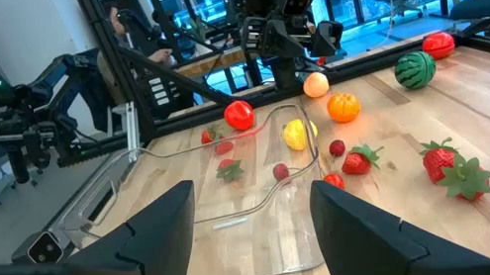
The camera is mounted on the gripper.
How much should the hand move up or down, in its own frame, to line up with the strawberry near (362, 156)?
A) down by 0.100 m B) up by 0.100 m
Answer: A) down by 0.100 m
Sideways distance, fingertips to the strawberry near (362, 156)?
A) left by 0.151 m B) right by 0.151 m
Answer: B) right by 0.151 m
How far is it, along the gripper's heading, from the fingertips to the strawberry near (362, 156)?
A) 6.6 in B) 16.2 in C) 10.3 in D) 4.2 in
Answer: C) 10.3 in
